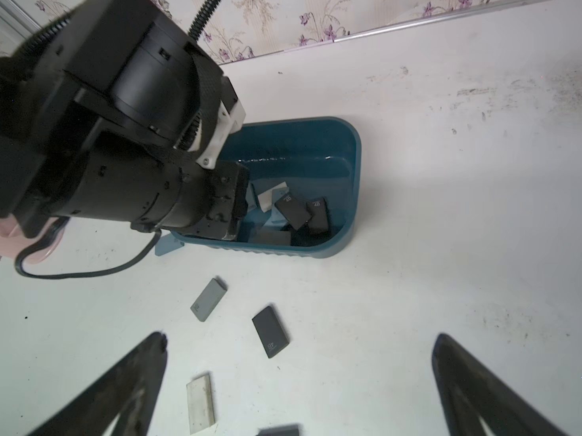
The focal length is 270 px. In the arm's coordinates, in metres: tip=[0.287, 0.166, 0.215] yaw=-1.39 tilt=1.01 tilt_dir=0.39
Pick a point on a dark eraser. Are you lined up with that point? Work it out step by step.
Dark eraser: pixel (268, 328)
Where the gripper would land, going straight down: (361, 356)
Gap right in the image ~ -0.099 m
Gap up in the image ~ 0.026 m
Image right, in the arm's axes = (cos(yaw), sin(yaw)) = (cos(-1.39), sin(-1.39)) = (0.180, -0.984)
Image up, in the arm's axes = (-sin(yaw), cos(yaw)) = (0.984, 0.180)
Move = gap right * image right + gap up * image up = -0.099 * (0.180, -0.984) + 0.026 * (0.984, 0.180) = (0.008, 0.102) m
Target = tip + move = (0.287, 0.166) + (0.008, 0.102) = (0.295, 0.268) m
Distance to move = sqrt(0.008**2 + 0.102**2) = 0.102 m
Lined up (within 0.02 m)? 0.102 >= 0.02, so no
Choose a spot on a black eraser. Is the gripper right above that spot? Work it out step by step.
Black eraser: pixel (316, 205)
Where the gripper would land, going straight down: (361, 356)
Gap right in the image ~ -0.037 m
Gap up in the image ~ 0.159 m
Image right, in the arm's axes = (cos(yaw), sin(yaw)) = (cos(-1.39), sin(-1.39)) = (0.180, -0.984)
Image up, in the arm's axes = (-sin(yaw), cos(yaw)) = (0.984, 0.180)
Move = gap right * image right + gap up * image up = -0.037 * (0.180, -0.984) + 0.159 * (0.984, 0.180) = (0.150, 0.065) m
Target = tip + move = (0.287, 0.166) + (0.150, 0.065) = (0.437, 0.231) m
Distance to move = sqrt(0.150**2 + 0.065**2) = 0.163 m
Lined up (within 0.02 m)? 0.163 >= 0.02, so no
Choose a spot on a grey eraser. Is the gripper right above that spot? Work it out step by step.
Grey eraser: pixel (213, 293)
Where the gripper would land, going straight down: (361, 356)
Gap right in the image ~ -0.178 m
Gap up in the image ~ 0.066 m
Image right, in the arm's axes = (cos(yaw), sin(yaw)) = (cos(-1.39), sin(-1.39)) = (0.180, -0.984)
Image up, in the arm's axes = (-sin(yaw), cos(yaw)) = (0.984, 0.180)
Move = gap right * image right + gap up * image up = -0.178 * (0.180, -0.984) + 0.066 * (0.984, 0.180) = (0.033, 0.187) m
Target = tip + move = (0.287, 0.166) + (0.033, 0.187) = (0.320, 0.353) m
Distance to move = sqrt(0.033**2 + 0.187**2) = 0.190 m
Lined up (within 0.02 m)? 0.190 >= 0.02, so no
